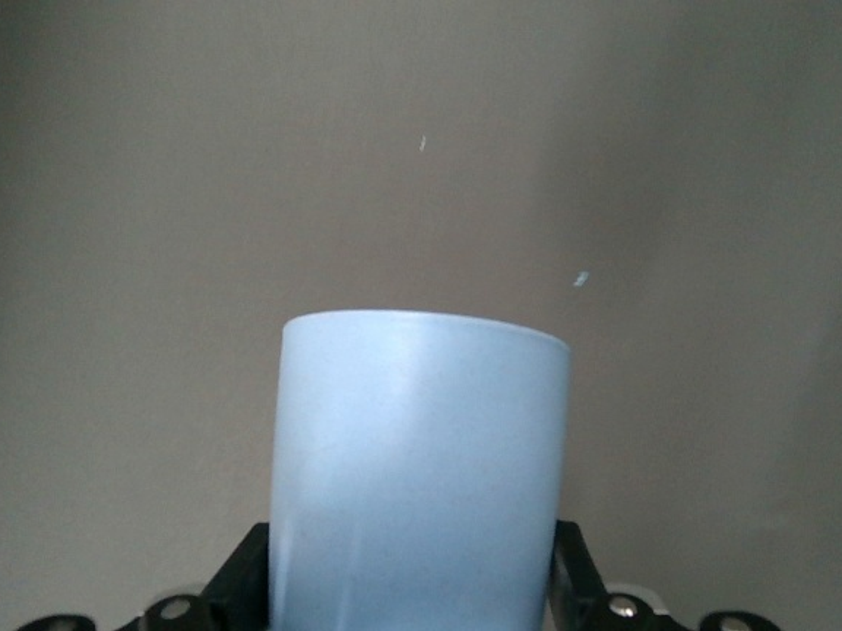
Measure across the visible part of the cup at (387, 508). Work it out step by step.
True size ≈ 6.5 cm
Opposite edges: (272, 501), (554, 519)
Apparent size = √((554 − 272)² + (519 − 501)²) = 283 px
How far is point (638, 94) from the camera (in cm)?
42.5
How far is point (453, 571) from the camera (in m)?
0.114
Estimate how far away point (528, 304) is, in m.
0.446
